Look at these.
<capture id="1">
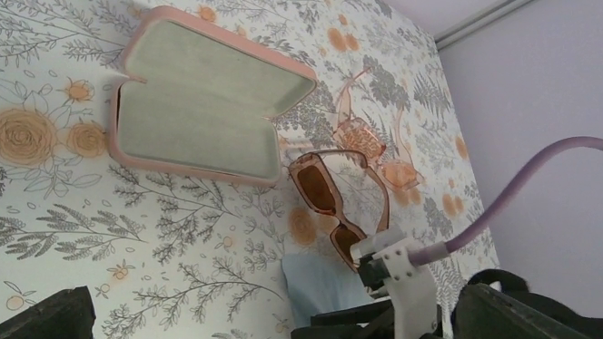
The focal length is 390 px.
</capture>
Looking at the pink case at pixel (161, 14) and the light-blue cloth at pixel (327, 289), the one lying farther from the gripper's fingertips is the light-blue cloth.
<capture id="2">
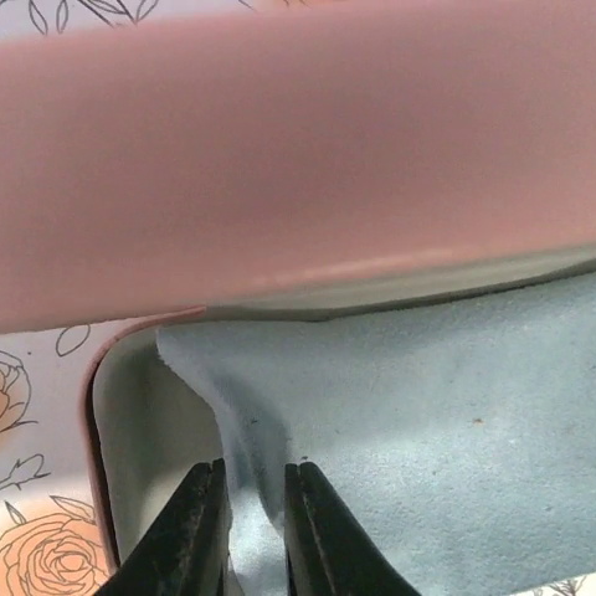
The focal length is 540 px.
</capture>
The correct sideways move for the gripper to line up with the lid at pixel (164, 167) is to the left.
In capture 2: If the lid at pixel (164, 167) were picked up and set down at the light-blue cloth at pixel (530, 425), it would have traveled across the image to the right.
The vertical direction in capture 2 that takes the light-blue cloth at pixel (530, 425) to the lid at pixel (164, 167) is up.
